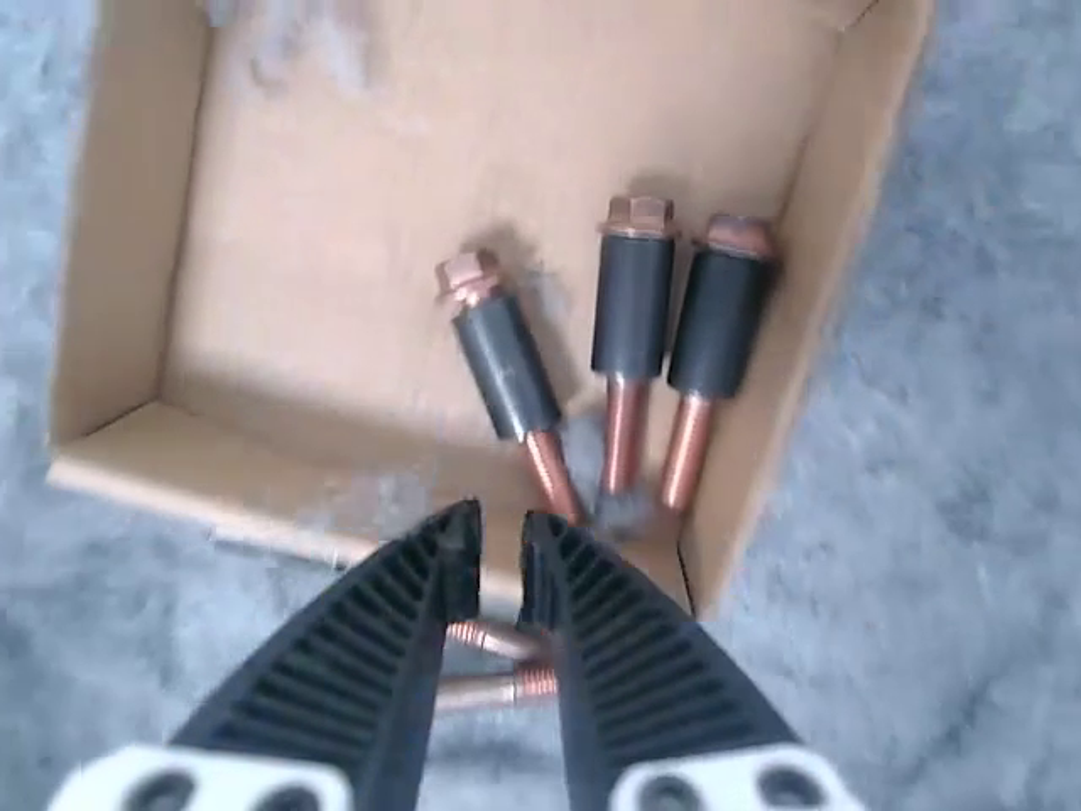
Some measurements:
Operator: I'm curious how wide the short dark metal sleeve @ column 727, row 296 is. Round it. Write numbers in words.
Robot: Two centimetres
Operator: Measure the smooth black cylindrical sleeve @ column 497, row 342 for me, longest side. Round it. Write numbers in words.
Robot: Three centimetres
Operator: Please determine how far apart the short dark metal sleeve @ column 727, row 296 and the smooth black cylindrical sleeve @ column 497, row 342 are. Round it. Write numbers in words.
Robot: Six centimetres
Operator: Guess the length of the short dark metal sleeve @ column 727, row 296. Round it. Write numbers in words.
Robot: Three centimetres
Operator: Before the grasp: does the smooth black cylindrical sleeve @ column 497, row 342 fit within a 3 centimetres grip aperture? Reply YES or NO.
Robot: YES
Operator: What's the straight distance from the cardboard box @ column 257, row 350 over to the copper threaded bolt @ column 531, row 683? Round it. Write numbers in words.
Robot: Twelve centimetres
